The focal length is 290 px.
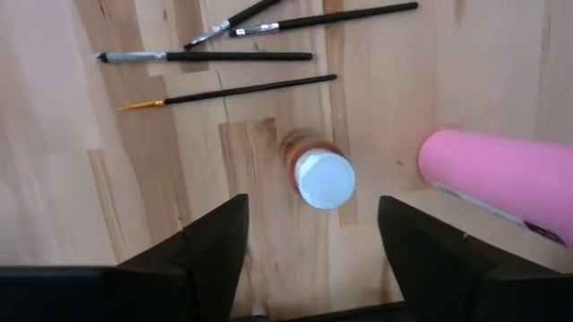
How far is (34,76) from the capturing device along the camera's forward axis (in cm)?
20.2

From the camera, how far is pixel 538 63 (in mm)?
237

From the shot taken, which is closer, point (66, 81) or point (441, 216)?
point (66, 81)

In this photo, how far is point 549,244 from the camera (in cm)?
27.2

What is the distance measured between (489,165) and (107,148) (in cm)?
25.7

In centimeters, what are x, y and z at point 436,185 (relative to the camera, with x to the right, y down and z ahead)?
(11.9, 1.8, 23.2)

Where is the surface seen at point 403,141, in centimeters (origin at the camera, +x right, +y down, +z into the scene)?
(9.4, -1.8, 23.8)

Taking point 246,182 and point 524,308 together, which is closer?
point 524,308

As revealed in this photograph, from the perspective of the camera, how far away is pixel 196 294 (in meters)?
0.062

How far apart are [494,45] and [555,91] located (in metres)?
0.071

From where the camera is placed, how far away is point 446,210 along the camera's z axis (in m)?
0.254

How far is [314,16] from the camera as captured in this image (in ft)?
0.693

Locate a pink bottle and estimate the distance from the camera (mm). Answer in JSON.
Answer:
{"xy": [501, 179], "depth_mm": 156}

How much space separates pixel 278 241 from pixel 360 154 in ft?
0.323

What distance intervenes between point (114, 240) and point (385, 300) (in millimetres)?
239

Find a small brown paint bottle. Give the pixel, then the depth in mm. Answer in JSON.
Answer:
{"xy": [319, 170], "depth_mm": 133}

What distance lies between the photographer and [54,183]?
21.6 cm

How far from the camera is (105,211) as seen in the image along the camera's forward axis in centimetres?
22.4

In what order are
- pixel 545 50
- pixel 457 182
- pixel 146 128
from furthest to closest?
pixel 545 50 → pixel 146 128 → pixel 457 182
